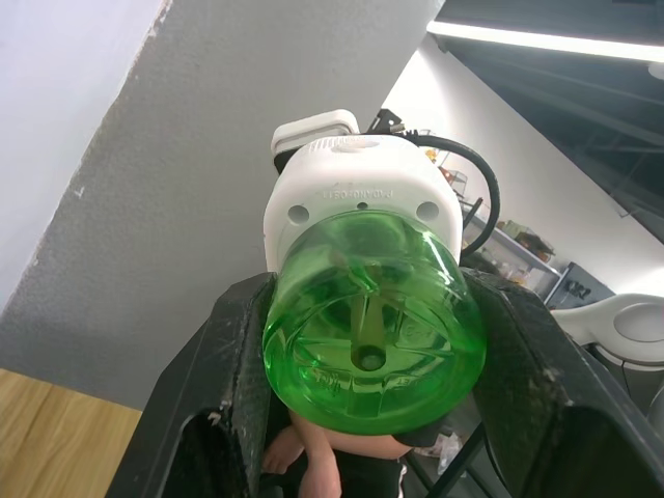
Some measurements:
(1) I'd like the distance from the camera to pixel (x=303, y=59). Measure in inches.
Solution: In camera coordinates, pixel (x=303, y=59) has a depth of 25.2 in.
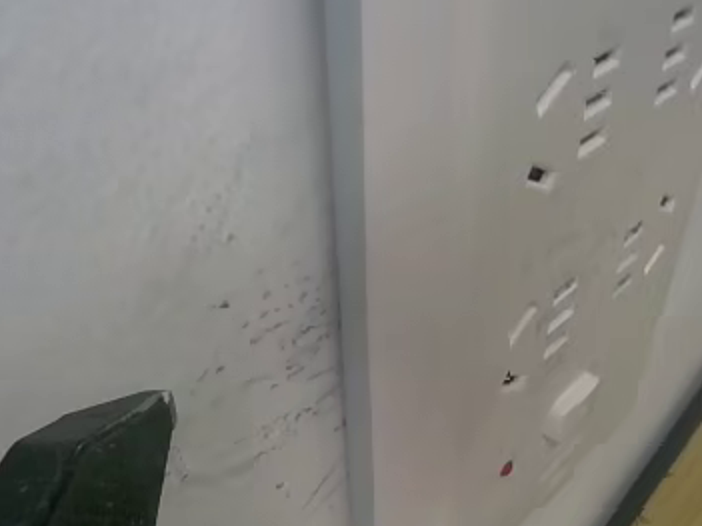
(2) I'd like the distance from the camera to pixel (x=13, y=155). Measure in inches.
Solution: In camera coordinates, pixel (x=13, y=155) has a depth of 3.7 in.
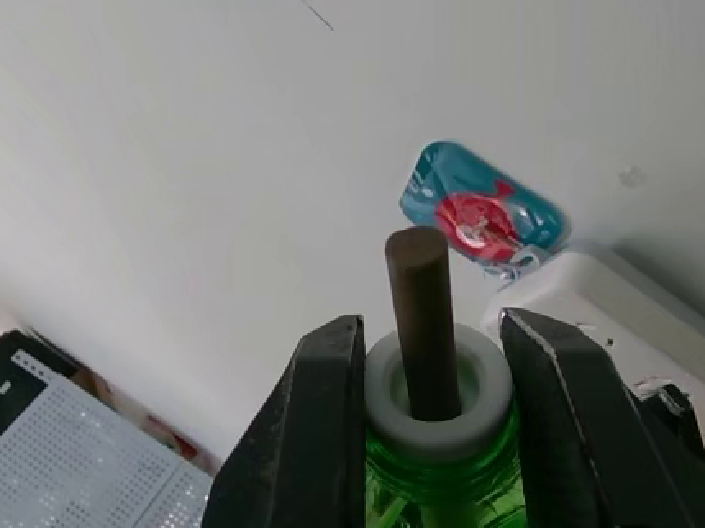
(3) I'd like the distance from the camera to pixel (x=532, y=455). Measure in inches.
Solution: In camera coordinates, pixel (x=532, y=455) has a depth of 3.1 in.
